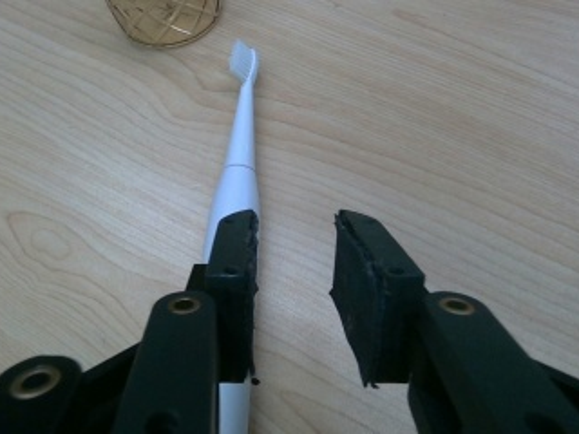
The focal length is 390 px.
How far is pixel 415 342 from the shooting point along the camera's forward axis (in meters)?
0.07

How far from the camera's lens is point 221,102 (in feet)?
0.73

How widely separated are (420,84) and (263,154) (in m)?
0.10

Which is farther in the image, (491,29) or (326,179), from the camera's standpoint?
(491,29)

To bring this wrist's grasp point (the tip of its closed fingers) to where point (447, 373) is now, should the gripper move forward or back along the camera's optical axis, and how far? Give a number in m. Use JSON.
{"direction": "back", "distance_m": 0.053}

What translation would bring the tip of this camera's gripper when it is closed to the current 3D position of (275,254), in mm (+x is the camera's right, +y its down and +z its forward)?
(-7, 11, 71)

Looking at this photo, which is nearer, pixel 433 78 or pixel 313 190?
pixel 313 190

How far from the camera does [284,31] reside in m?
0.24

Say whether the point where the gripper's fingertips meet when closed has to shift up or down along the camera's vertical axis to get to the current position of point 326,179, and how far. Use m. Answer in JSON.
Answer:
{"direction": "up", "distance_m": 0.025}

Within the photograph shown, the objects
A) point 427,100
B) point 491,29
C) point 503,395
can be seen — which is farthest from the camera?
point 491,29

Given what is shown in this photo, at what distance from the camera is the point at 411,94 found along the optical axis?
0.723 ft

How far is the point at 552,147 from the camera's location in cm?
20.4

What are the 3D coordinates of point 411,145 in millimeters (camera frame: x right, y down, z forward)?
(62, -37, 207)

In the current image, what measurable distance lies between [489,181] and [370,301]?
0.482 feet

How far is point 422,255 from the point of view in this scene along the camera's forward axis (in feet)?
0.60

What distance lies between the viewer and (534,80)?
222 millimetres

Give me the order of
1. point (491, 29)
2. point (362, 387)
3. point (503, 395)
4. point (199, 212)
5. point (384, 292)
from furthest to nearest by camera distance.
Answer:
point (491, 29) > point (199, 212) > point (362, 387) > point (384, 292) > point (503, 395)

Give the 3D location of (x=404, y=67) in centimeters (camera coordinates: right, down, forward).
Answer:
(6.5, -8.5, 22.9)

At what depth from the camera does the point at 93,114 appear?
22.2cm

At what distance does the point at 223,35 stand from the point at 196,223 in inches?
5.11

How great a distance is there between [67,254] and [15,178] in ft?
0.20

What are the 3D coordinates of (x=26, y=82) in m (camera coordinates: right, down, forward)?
(-0.166, -0.085, 0.235)

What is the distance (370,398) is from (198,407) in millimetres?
127

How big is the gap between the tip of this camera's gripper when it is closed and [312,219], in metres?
0.08

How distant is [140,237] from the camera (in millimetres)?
189

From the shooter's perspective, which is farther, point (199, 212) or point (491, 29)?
point (491, 29)

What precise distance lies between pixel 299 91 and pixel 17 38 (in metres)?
0.20
